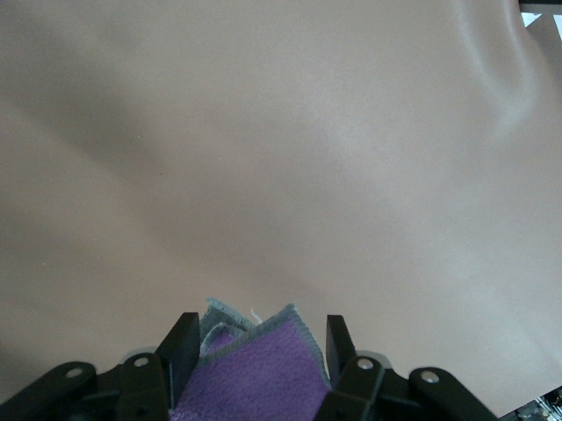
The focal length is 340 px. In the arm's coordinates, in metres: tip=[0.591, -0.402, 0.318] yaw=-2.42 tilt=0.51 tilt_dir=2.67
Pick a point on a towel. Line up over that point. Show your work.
Towel: at (262, 372)
Spot straight below the gripper: (262, 342)
Offset right in the picture ≈ -0.003 m
Offset up in the picture ≈ 0.004 m
Picture right, in the arm's axes = (cos(yaw), sin(yaw)) = (cos(-2.42), sin(-2.42)) = (-0.751, -0.661)
Picture up, in the arm's axes = (-sin(yaw), cos(yaw)) = (0.661, -0.751)
Move = offset right * picture right + offset up * picture up = -0.003 * (-0.751, -0.661) + 0.004 * (0.661, -0.751) = (0.005, -0.001) m
Target = tip + move = (0.591, -0.402) + (0.005, -0.001) = (0.596, -0.403) m
Length of the move = sqrt(0.005^2 + (-0.001)^2) = 0.005 m
Lined up to begin with (within 0.02 m)? 0.005 < 0.02, so yes
